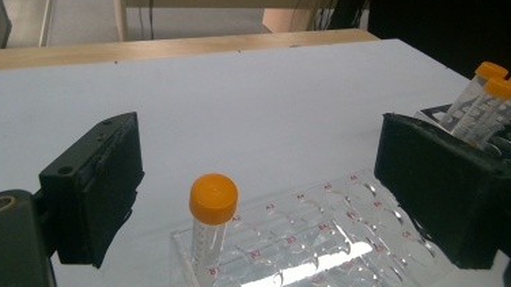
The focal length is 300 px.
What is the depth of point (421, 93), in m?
0.472
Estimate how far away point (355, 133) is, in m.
0.369
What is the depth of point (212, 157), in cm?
30.6
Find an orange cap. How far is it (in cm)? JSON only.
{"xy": [212, 191], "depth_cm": 12.7}
